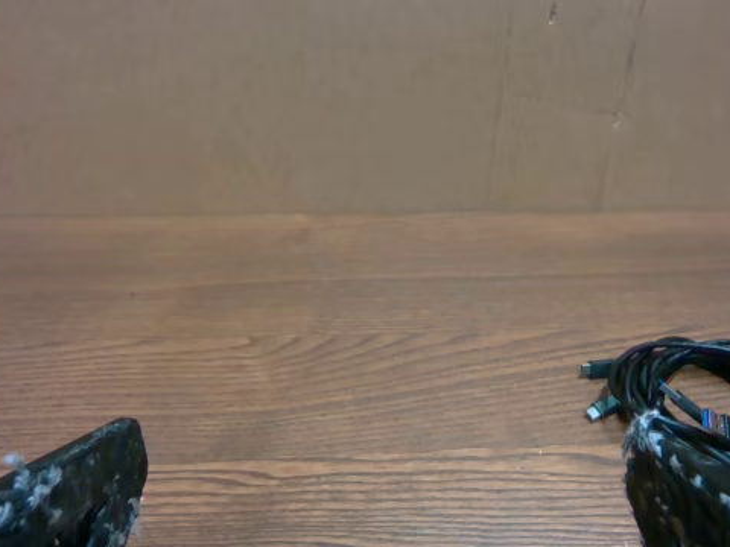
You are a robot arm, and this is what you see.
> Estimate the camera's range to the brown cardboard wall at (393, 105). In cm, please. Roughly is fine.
approx. 57 cm
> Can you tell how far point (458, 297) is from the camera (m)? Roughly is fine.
approx. 0.45 m
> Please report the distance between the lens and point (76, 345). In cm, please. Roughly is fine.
approx. 40 cm
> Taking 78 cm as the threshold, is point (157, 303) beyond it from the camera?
no
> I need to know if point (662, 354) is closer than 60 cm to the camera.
yes
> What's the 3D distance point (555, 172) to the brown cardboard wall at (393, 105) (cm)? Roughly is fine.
approx. 22 cm
